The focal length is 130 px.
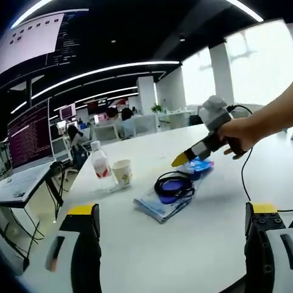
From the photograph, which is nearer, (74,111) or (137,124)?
(137,124)

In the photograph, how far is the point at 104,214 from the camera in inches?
12.51

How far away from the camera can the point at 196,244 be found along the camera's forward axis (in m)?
0.181

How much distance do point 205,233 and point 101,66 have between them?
475.8 cm

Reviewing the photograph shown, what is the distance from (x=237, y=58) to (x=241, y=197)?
3.135m

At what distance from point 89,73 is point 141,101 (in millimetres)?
2865

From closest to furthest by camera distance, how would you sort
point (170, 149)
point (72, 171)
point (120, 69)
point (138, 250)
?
1. point (138, 250)
2. point (170, 149)
3. point (72, 171)
4. point (120, 69)

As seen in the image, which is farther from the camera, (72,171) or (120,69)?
(120,69)

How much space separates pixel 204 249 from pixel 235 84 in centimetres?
324.7

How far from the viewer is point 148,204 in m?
0.322

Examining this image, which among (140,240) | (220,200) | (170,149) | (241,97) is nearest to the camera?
(140,240)

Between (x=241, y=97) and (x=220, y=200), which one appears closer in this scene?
(x=220, y=200)

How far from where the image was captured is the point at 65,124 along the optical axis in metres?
3.146

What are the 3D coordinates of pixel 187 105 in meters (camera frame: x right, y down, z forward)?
(1.508, -1.566, 4.600)

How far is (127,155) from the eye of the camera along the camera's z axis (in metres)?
0.765

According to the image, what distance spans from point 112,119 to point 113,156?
157.1 centimetres

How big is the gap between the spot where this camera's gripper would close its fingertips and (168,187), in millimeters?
259

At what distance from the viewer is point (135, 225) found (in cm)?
26.7

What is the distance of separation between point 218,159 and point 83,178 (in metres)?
0.625

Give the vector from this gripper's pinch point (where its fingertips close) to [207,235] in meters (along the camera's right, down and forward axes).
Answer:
(0.095, 0.125, 0.070)

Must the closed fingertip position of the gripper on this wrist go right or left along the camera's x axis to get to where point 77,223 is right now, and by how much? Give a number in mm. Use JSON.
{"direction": "left", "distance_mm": 70}

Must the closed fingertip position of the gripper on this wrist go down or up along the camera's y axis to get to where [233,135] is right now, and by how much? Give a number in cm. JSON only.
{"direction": "up", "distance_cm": 8.1}

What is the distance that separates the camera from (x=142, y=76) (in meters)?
5.511

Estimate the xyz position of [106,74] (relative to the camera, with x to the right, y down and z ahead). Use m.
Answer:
(-1.724, -2.888, 4.487)

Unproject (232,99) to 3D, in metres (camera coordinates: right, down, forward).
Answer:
(1.975, -1.146, 2.427)

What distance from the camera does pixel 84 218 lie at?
8.0 centimetres

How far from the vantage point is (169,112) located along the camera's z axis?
3.625 meters
